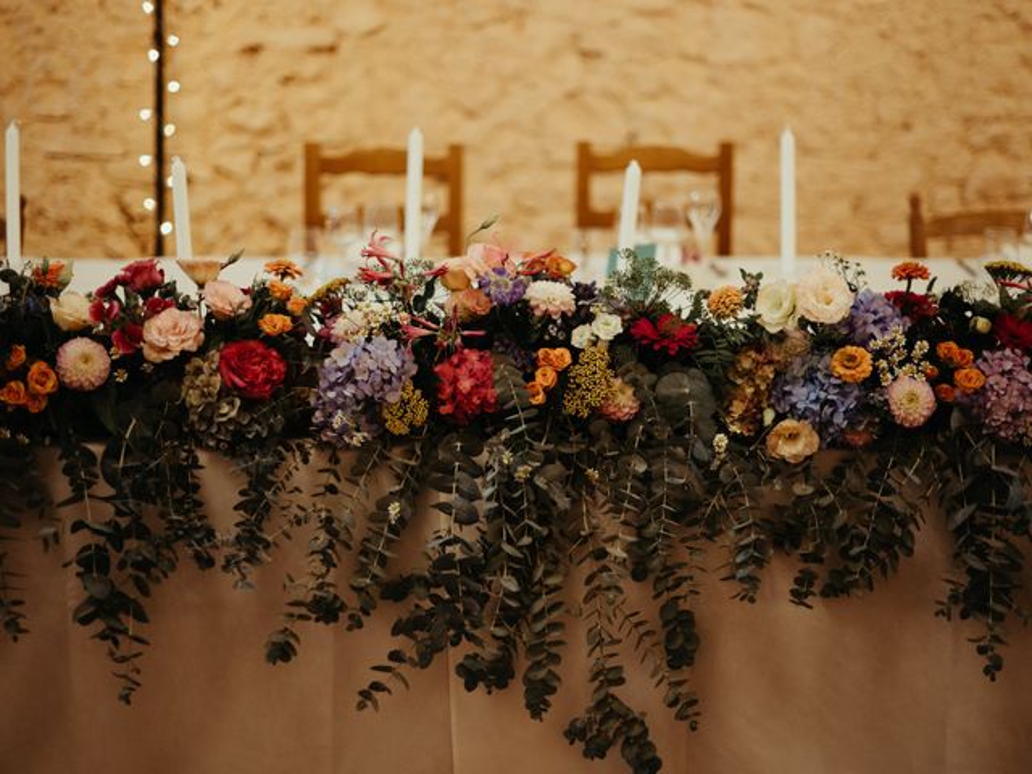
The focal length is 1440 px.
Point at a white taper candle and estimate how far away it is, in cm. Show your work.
Location: (413, 194)
Edges: (411, 257), (415, 129)
Apparent span = √((415 - 411)² + (257 - 129)²) = 128 px
True span ≈ 20.4 cm
Depth = focal length × true span / apparent span = 1440 × 20.4 / 128 = 229.5 cm
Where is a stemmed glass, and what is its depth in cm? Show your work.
Location: (703, 216)
Edges: (703, 191), (703, 253)
Apparent span = 253 - 191 = 62 px
True span ≈ 13.0 cm
Depth = focal length × true span / apparent span = 1440 × 13.0 / 62 = 301.9 cm
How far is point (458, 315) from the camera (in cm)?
187.0
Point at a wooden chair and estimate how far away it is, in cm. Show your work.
Location: (387, 166)
Edges: (305, 168), (461, 194)
Apparent span = √((461 - 305)² + (194 - 168)²) = 158 px
True span ≈ 41.3 cm
Depth = focal length × true span / apparent span = 1440 × 41.3 / 158 = 376.4 cm
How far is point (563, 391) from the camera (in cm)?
186.6
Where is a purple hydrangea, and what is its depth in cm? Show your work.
Location: (358, 387)
Edges: (321, 437), (394, 341)
Apparent span = √((394 - 321)² + (437 - 341)²) = 121 px
True span ≈ 15.4 cm
Depth = focal length × true span / apparent span = 1440 × 15.4 / 121 = 183.3 cm
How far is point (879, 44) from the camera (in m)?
4.722
